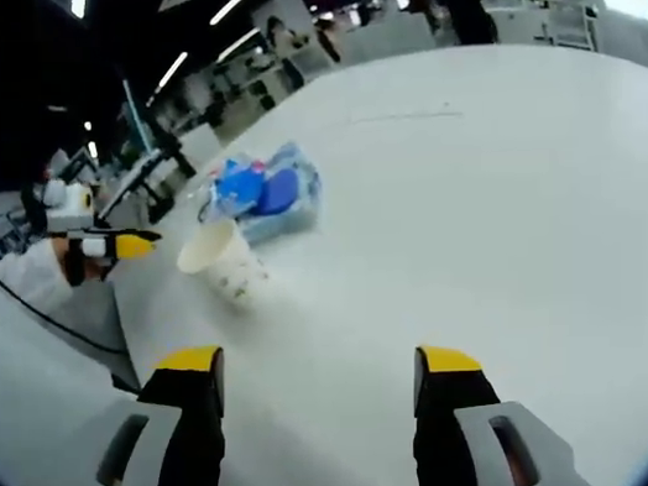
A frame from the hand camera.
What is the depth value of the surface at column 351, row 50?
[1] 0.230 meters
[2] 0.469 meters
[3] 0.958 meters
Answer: 3
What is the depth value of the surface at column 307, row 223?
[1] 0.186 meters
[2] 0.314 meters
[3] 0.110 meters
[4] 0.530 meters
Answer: 2
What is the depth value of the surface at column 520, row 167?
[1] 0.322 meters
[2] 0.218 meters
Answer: 2
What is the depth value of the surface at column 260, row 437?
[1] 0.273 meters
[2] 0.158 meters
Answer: 2
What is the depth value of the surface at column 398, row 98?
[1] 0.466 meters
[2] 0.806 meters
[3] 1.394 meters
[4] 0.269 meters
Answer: 1
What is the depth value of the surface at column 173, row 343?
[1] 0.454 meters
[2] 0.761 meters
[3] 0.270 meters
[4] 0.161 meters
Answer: 3
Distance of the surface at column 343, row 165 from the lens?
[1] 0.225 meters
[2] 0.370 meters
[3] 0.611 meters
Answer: 2
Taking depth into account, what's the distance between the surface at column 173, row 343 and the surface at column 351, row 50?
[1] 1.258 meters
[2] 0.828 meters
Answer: 1
